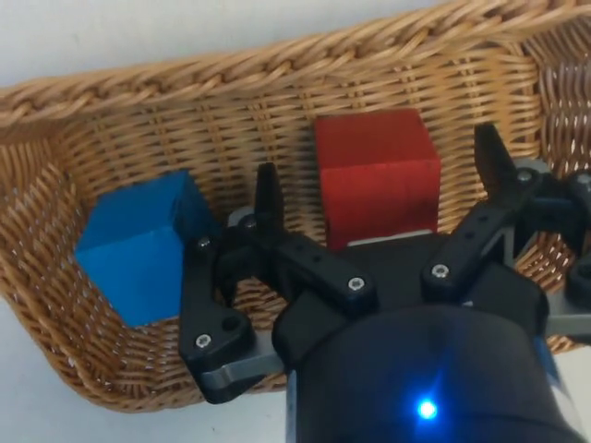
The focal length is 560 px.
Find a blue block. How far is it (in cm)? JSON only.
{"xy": [140, 225], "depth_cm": 25.1}
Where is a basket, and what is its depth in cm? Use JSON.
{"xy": [468, 62], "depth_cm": 26.0}
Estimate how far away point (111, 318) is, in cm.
32.2
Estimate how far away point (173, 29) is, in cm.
25.5
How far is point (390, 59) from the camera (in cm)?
20.7
